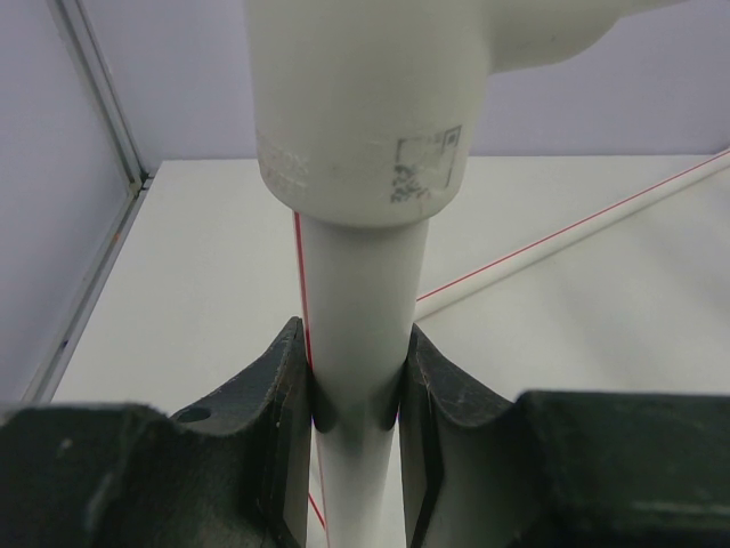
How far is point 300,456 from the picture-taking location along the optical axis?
99mm

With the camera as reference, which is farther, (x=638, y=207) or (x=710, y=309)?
(x=638, y=207)

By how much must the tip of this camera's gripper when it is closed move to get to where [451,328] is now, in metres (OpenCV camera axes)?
(0.095, 0.038, 0.335)

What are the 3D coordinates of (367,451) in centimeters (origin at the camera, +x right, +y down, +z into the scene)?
(0.0, 5.3, 13.4)

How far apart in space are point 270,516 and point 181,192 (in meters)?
0.648

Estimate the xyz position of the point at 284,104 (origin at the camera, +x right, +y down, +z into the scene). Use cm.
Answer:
(-1.1, -2.4, 6.2)

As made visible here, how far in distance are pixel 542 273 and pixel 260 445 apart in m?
0.537

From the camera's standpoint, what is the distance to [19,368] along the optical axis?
47.4 cm

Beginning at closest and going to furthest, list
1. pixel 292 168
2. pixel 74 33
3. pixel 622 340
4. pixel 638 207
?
pixel 292 168
pixel 622 340
pixel 74 33
pixel 638 207

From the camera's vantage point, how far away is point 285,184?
0.071 m

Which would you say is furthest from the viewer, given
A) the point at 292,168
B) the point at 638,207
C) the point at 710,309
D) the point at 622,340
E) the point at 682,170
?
the point at 682,170

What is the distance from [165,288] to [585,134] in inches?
26.41

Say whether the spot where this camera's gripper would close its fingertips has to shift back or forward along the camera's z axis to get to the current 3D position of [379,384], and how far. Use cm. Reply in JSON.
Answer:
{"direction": "back", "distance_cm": 3.7}

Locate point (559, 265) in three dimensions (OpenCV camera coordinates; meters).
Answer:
(0.240, -0.014, 0.555)

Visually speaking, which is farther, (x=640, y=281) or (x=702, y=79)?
(x=702, y=79)

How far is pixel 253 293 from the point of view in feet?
1.684

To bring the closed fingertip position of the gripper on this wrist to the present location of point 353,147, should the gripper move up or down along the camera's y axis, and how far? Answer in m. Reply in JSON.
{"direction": "up", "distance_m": 0.036}

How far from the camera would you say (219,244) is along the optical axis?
56.9 cm

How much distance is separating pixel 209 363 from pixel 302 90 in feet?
1.415

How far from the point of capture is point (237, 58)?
2.002 feet

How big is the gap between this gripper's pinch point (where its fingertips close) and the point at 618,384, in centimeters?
39.5

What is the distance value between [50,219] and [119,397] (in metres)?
0.256

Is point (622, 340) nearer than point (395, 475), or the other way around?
point (395, 475)

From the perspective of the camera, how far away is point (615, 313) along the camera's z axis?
502 mm

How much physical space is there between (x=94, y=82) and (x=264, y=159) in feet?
2.251

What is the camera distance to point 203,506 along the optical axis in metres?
0.048

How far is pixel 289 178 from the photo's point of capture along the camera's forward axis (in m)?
0.070
